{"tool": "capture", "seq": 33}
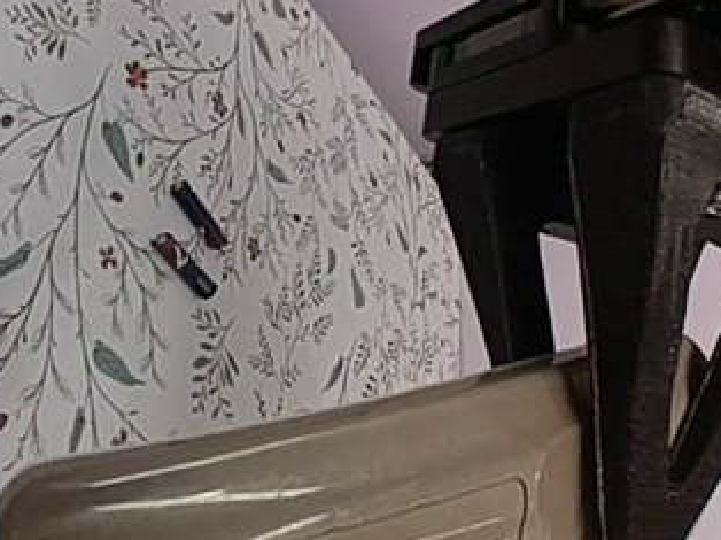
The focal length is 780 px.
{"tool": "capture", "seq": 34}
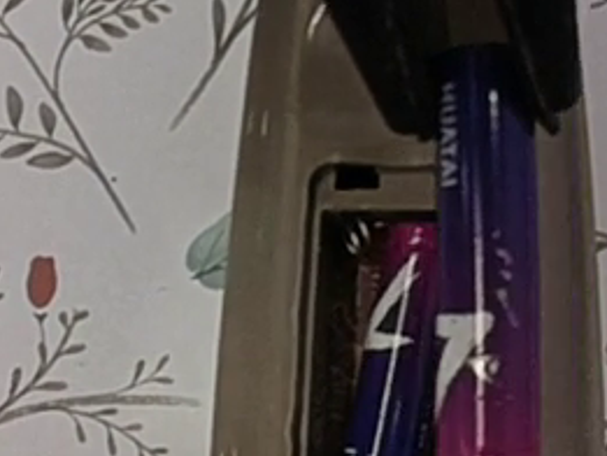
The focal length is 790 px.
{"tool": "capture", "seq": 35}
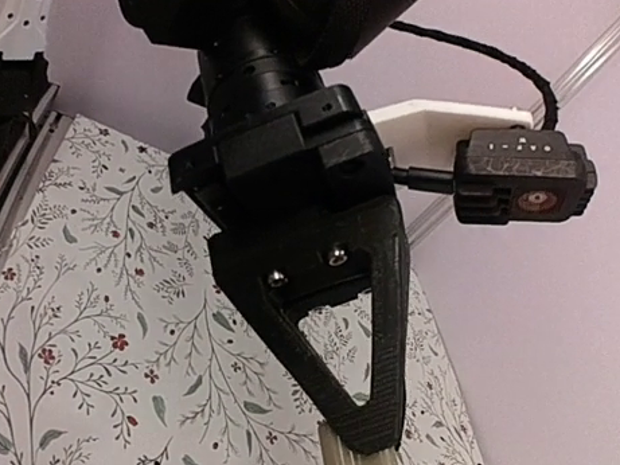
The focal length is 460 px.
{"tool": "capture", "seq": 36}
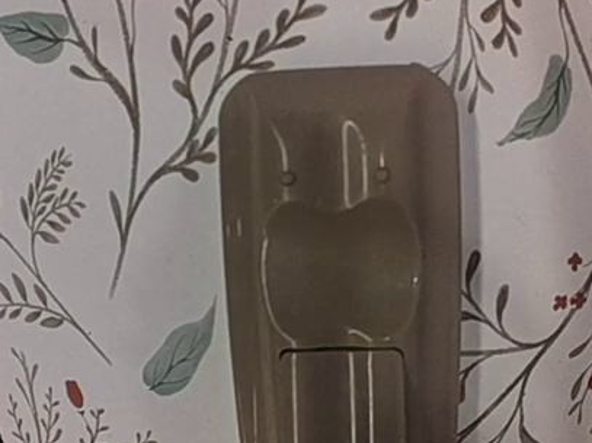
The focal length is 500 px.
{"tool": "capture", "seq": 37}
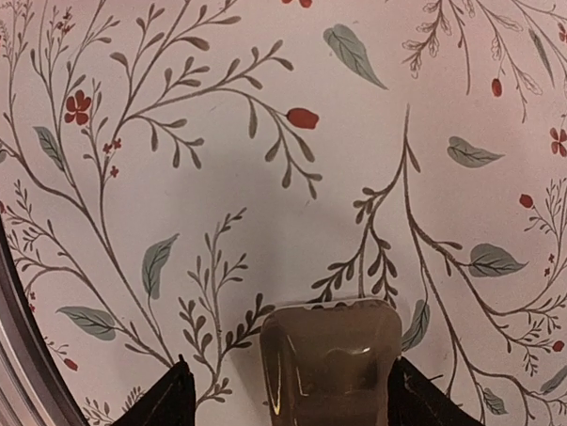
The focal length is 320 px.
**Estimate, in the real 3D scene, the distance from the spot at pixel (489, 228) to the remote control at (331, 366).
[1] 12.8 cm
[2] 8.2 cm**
2

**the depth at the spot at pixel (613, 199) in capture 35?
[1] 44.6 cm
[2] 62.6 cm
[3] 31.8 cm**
2

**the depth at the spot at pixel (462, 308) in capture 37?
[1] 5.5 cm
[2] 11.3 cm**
2

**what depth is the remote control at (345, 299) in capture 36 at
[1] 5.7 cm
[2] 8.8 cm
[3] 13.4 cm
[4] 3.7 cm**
2

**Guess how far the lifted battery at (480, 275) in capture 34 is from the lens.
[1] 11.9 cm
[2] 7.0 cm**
2

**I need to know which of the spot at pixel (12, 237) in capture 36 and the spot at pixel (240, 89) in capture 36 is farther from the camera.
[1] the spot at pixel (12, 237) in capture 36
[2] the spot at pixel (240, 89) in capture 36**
1

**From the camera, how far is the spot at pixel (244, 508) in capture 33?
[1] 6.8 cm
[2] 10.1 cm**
2

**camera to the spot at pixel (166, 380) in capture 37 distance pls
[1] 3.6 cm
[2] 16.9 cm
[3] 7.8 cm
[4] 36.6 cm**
3

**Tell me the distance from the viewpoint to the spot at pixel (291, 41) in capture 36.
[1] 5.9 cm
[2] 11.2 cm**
2

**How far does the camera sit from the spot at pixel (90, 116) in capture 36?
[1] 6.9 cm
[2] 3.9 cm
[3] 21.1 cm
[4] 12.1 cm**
4

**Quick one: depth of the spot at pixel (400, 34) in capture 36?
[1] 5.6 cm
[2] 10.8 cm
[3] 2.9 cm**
2

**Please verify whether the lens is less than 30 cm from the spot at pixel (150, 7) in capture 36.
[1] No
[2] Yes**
2

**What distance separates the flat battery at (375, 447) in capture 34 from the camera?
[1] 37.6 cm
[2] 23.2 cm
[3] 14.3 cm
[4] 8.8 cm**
4

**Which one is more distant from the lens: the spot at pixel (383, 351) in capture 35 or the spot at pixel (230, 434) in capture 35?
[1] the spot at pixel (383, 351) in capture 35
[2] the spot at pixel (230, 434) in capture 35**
2

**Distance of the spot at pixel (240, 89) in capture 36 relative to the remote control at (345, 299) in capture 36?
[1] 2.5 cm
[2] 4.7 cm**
2

